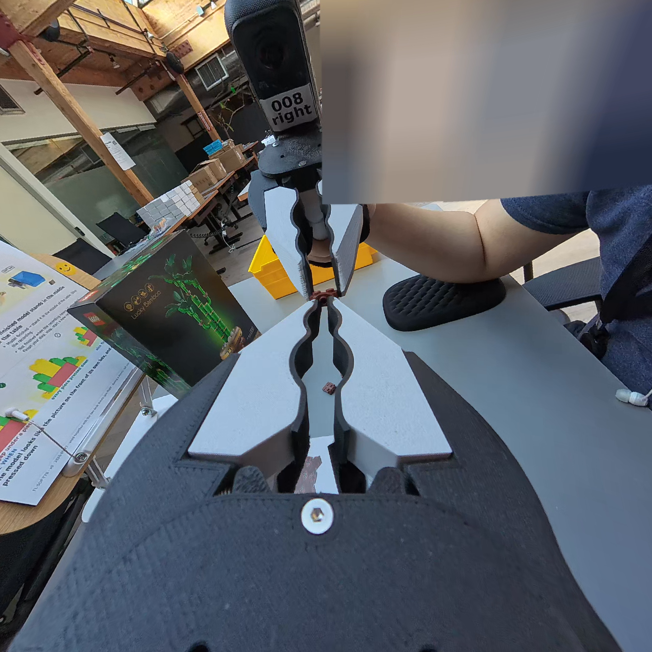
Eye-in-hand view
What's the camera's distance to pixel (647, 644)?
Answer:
17.4 centimetres
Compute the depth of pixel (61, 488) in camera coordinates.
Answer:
31.0 centimetres
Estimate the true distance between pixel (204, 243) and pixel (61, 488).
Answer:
531.3 centimetres
